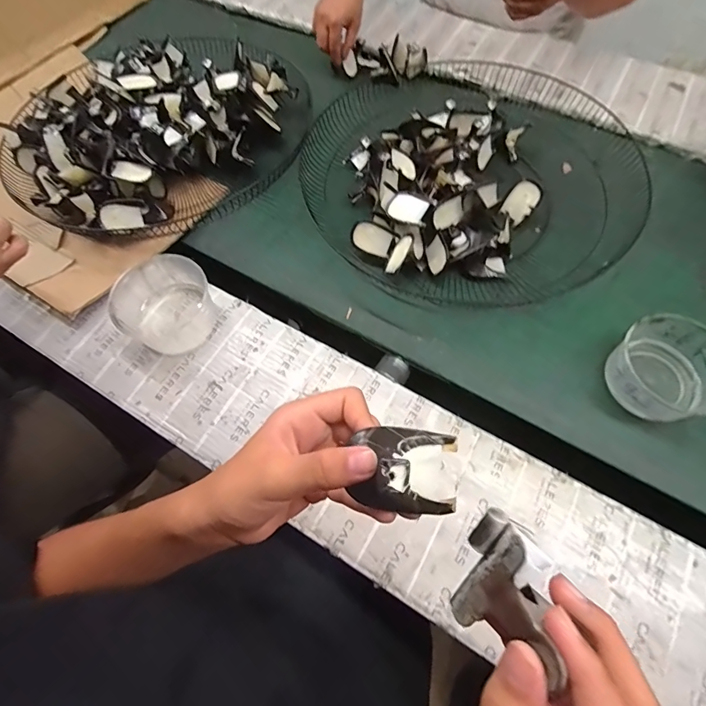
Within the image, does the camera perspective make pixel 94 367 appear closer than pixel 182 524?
No

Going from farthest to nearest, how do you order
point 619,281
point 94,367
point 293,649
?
1. point 619,281
2. point 94,367
3. point 293,649

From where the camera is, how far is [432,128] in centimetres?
64.3

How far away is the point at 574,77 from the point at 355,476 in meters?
0.88

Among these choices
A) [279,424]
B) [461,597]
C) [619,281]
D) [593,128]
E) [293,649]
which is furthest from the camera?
[593,128]

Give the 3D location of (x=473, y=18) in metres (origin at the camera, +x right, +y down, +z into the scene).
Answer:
(0.249, -0.693, 0.837)

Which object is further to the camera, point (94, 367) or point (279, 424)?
point (94, 367)

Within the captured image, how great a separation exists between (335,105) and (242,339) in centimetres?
42.5

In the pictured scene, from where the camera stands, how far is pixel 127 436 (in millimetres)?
701

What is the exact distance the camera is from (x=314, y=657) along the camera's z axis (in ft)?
1.16

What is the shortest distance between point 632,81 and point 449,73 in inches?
13.14

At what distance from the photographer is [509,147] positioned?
66.9 centimetres

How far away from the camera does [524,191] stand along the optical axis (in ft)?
1.94

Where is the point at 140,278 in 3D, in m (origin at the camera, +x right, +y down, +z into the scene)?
(-0.278, -0.098, 0.524)

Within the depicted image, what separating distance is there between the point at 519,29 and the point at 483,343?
0.71m

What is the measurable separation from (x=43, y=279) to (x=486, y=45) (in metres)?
0.90

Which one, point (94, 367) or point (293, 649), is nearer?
point (293, 649)

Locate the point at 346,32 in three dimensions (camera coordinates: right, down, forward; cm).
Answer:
(-1.2, -58.1, 72.7)

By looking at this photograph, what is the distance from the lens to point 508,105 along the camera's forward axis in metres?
0.72

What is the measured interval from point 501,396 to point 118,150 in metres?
0.64

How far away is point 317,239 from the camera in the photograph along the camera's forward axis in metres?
0.59

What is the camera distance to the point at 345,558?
429 millimetres

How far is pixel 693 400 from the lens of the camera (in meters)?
0.49
